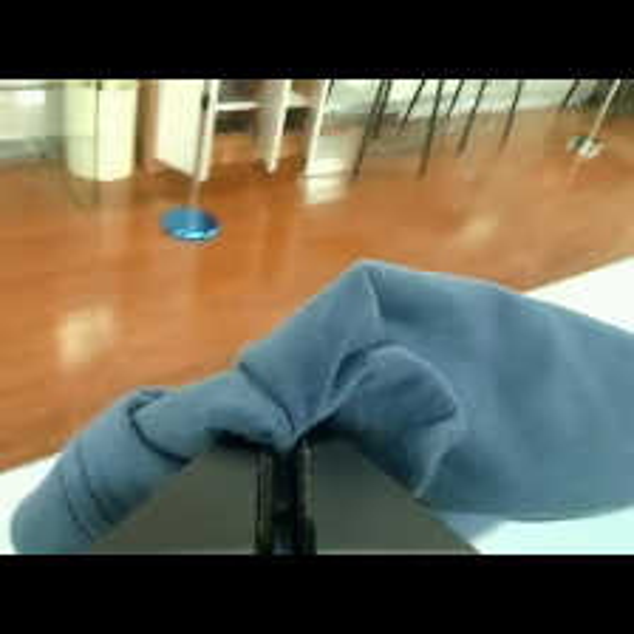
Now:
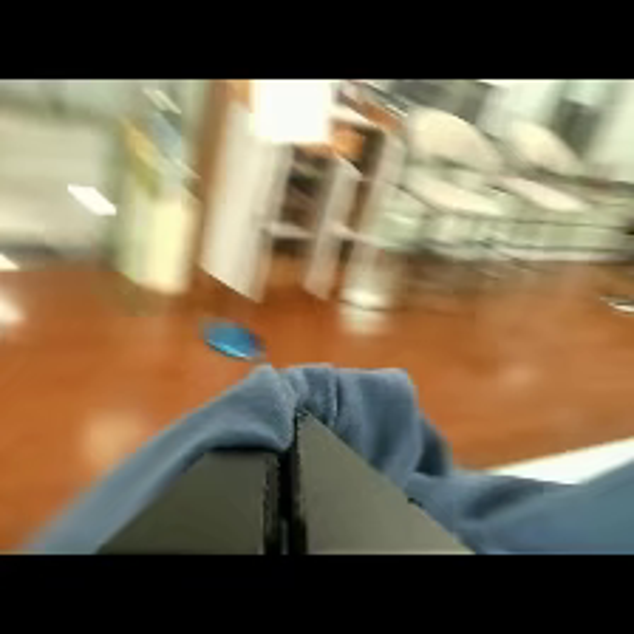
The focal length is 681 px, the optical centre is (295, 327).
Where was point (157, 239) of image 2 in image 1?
[97, 128]
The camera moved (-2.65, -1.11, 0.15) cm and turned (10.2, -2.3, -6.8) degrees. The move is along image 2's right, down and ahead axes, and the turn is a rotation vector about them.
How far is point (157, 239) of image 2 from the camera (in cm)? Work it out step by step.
Match in image 1: (97, 128)
Lens distortion: small
Without the rotation = (97, 128) rotated by (-10.2, 2.3, 6.8) degrees = (150, 236)
Shift in x = 150 − 157 = -7 px, too small to triangulate
Depth ≈ 264.6 cm
